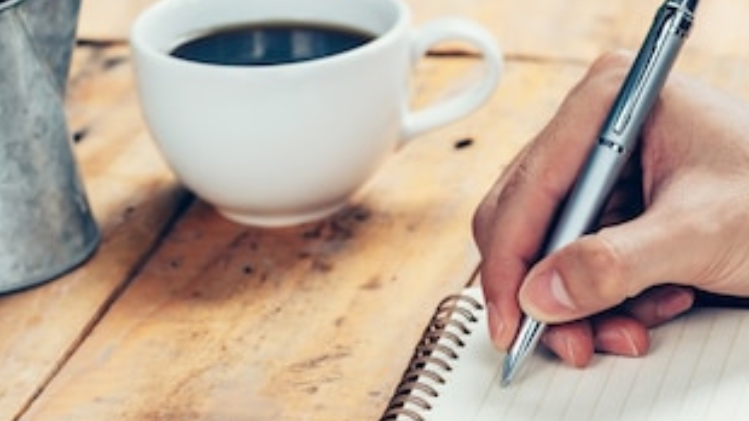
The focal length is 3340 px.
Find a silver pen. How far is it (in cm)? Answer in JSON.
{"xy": [617, 139], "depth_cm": 93.6}
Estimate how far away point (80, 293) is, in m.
0.989
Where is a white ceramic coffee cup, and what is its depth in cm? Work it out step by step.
Position in the image: (295, 100)
Edges: (146, 110), (498, 66)
Span in the image = sqrt((498 - 146)^2 + (110 - 66)^2) = 355 px
Physical span ≈ 10.7 cm
Depth = focal length * physical span / span in the image = 3340 * 10.7 / 355 = 100.7 cm
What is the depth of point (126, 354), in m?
0.953
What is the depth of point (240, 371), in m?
0.940
